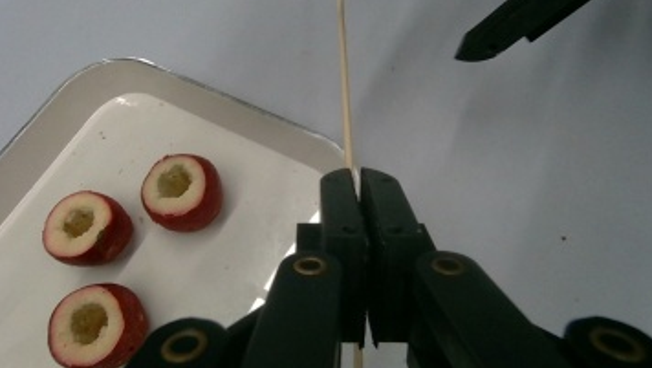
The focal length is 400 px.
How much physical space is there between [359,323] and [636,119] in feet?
0.534

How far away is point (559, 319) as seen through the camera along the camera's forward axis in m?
0.143

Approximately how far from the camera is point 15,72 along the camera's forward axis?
208 mm

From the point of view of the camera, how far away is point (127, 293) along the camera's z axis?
0.142m

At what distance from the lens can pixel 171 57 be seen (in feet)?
0.668

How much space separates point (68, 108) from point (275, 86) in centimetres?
9.7

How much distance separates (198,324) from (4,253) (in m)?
0.159

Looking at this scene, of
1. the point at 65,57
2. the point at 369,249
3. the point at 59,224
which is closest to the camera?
the point at 369,249

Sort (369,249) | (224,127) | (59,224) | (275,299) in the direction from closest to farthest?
(275,299) < (369,249) < (59,224) < (224,127)

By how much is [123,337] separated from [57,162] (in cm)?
9.7

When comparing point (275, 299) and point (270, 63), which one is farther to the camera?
point (270, 63)

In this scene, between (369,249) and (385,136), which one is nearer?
(369,249)

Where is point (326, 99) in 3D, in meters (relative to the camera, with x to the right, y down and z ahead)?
(0.000, -0.040, 0.186)

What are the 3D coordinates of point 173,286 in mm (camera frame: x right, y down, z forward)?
(-60, 40, 155)

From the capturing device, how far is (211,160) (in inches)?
6.88

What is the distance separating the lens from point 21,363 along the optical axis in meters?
0.148

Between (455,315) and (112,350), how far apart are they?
4.70 inches

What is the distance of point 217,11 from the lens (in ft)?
0.701

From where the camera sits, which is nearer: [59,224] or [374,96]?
[59,224]

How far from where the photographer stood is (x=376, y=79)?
0.618 feet

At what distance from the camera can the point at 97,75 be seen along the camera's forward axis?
18.3 cm

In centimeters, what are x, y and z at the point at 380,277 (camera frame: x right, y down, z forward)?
(1.0, 1.8, 7.8)

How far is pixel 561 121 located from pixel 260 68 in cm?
13.9
